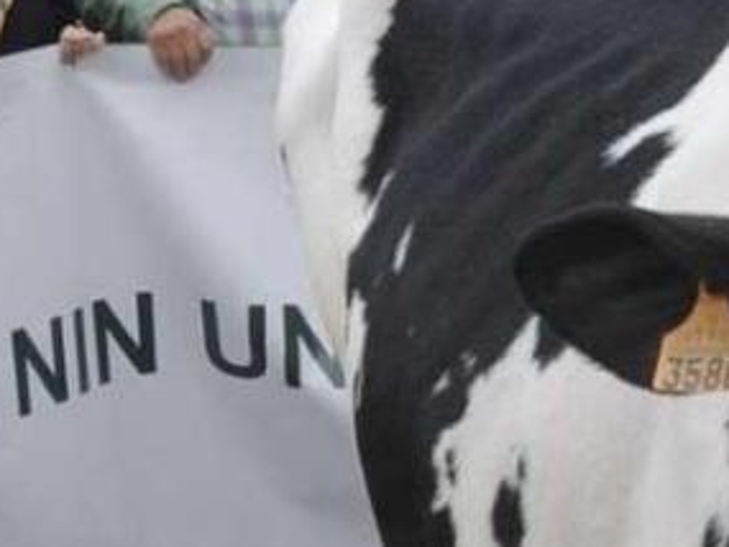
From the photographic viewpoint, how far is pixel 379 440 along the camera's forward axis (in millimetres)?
4646

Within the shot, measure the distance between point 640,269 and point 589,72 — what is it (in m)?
1.34

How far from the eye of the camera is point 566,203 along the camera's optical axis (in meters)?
4.33

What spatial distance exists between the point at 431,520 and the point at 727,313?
4.07 ft

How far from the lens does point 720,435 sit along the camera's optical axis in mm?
3591

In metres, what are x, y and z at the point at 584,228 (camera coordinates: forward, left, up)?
(3.27, -0.25, 0.05)

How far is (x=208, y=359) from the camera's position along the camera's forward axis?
21.7ft

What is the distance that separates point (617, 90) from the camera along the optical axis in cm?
451

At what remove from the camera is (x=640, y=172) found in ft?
13.8

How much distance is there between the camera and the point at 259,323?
6607mm

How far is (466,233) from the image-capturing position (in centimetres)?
457

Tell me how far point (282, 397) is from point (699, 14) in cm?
229

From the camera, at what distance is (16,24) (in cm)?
700

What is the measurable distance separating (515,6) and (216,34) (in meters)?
1.86

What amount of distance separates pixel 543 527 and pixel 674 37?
2.94 ft

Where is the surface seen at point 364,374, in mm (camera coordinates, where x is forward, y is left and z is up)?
(4813, 0, -166)

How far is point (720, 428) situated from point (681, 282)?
35 centimetres

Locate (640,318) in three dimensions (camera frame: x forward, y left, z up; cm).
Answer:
(334, -32, -5)
